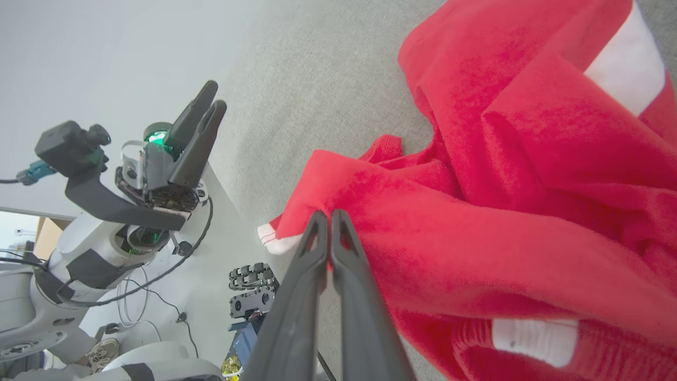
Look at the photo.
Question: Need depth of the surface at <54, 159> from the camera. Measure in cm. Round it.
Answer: I'd say 19 centimetres.

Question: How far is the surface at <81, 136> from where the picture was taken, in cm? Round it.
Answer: About 19 centimetres.

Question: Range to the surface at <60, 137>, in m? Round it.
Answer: The camera is 0.18 metres from the surface at <60, 137>.

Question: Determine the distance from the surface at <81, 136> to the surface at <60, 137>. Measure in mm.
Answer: About 13 millimetres apart.

